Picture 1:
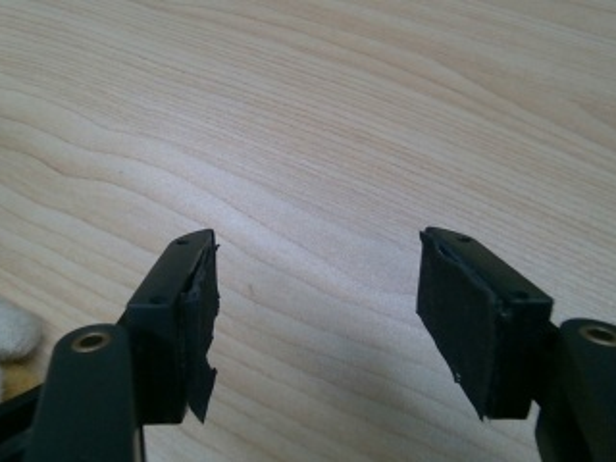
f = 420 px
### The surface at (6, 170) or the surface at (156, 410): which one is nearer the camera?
surface at (156, 410)

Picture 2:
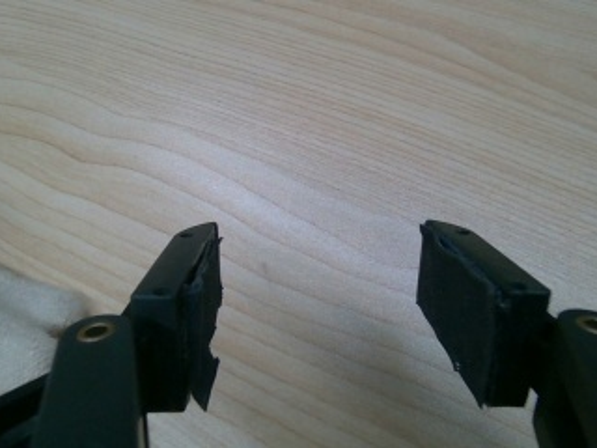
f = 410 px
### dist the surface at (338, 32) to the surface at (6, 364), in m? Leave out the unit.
0.185

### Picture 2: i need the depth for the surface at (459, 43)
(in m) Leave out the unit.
0.185

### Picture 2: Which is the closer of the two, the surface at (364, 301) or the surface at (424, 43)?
surface at (364, 301)

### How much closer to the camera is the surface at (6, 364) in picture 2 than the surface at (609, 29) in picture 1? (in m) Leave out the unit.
0.092

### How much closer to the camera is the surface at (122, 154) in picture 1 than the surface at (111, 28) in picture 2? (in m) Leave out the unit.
0.037

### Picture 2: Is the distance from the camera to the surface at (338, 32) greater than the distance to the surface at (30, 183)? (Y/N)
Y

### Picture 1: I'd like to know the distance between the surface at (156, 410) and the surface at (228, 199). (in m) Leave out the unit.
0.102

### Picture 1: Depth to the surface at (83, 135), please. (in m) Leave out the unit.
0.176

